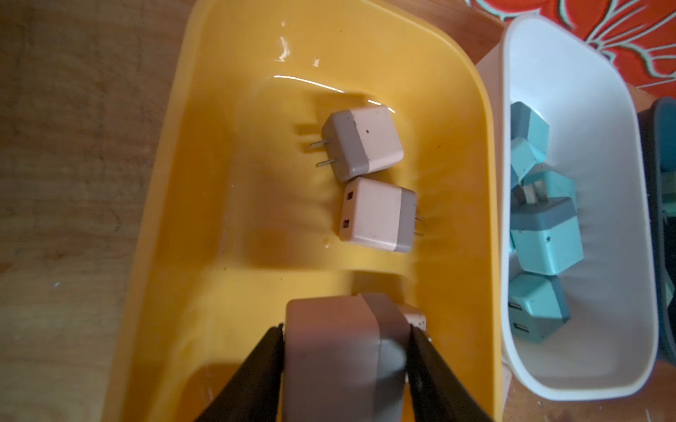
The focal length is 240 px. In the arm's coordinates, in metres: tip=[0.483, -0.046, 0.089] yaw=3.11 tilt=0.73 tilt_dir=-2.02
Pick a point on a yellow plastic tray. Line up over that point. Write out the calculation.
Yellow plastic tray: pixel (183, 218)
Where the gripper would land: (341, 337)
Gap right in the picture ≈ -0.064 m
Gap up in the picture ≈ 0.045 m
Picture right, in the arm's axes = (cos(yaw), sin(yaw)) = (cos(3.11), sin(3.11)) = (-1.000, 0.032)
Picture up, in the arm's axes = (-sin(yaw), cos(yaw)) = (-0.032, -1.000)
Move = gap right * picture right + gap up * picture up = -0.064 * (-1.000, 0.032) + 0.045 * (-0.032, -1.000) = (0.063, -0.047) m
Goal = tip + move = (0.483, -0.046) + (0.063, -0.047) = (0.546, -0.093) m
Distance to move = sqrt(0.063^2 + (-0.047)^2) = 0.079 m
Lined up to begin with (within 0.02 m)? 0.079 >= 0.02, so no
